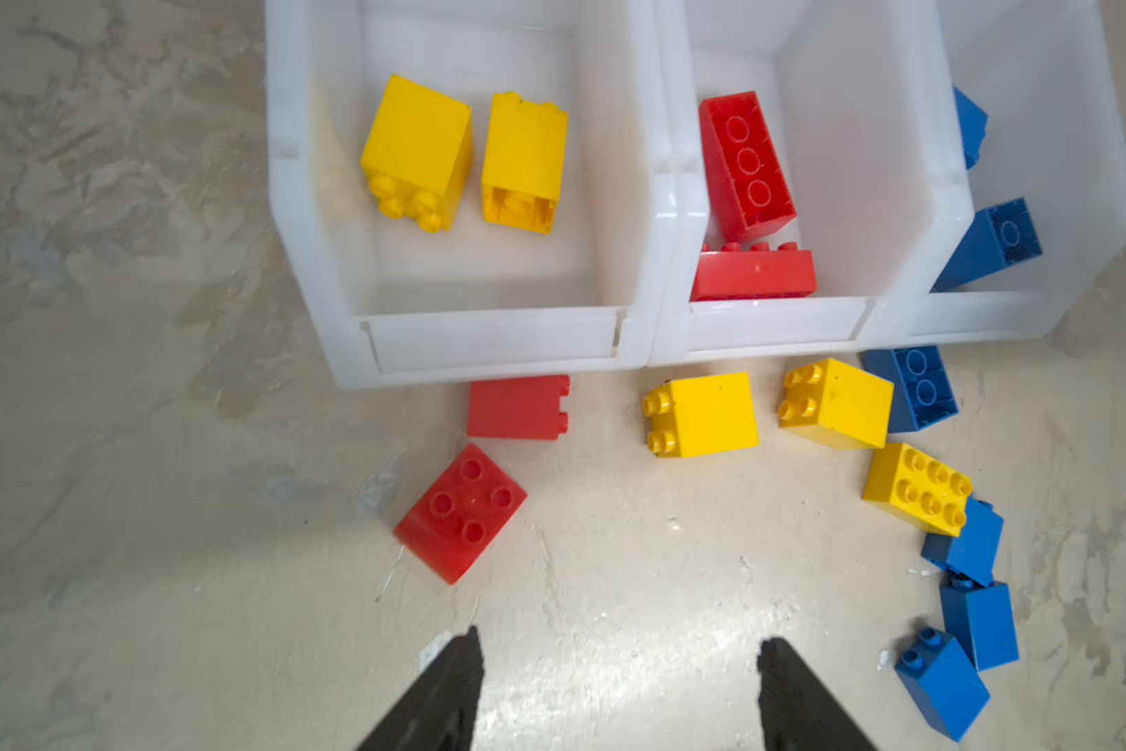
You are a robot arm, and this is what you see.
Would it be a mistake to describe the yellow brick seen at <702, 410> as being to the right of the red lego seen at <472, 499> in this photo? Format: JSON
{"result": "no"}
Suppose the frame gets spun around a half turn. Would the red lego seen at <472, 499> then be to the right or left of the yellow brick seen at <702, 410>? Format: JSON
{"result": "right"}
